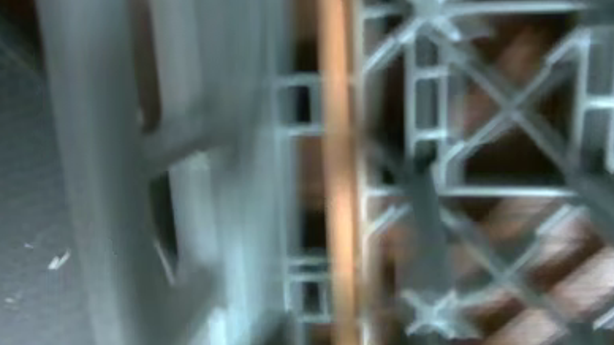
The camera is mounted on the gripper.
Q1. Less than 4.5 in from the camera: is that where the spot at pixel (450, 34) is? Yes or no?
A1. no

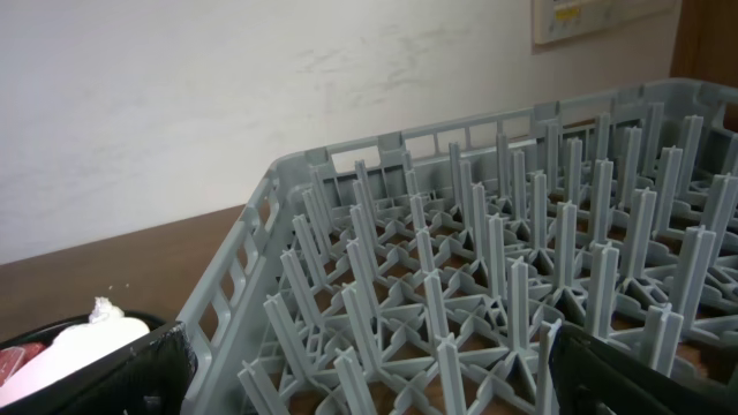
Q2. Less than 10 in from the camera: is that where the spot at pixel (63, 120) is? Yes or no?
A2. no

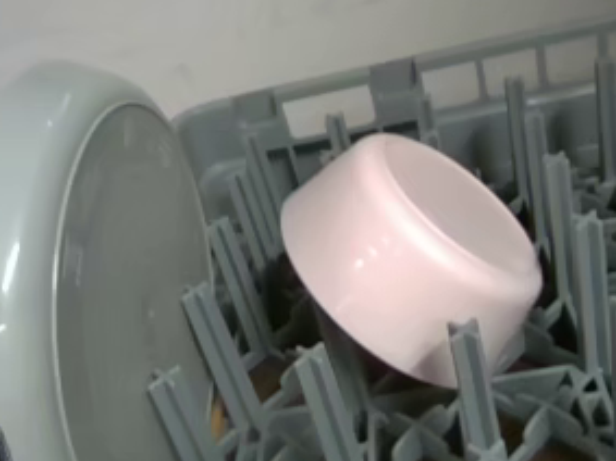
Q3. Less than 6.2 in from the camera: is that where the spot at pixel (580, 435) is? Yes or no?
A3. no

